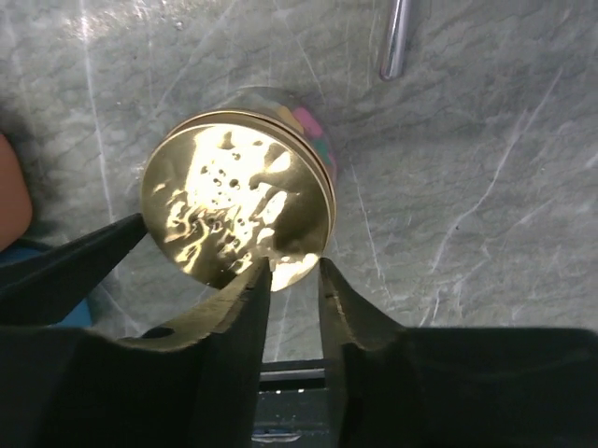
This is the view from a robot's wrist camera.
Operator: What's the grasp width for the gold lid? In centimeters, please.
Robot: 7.8
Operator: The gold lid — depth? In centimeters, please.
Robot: 14.6
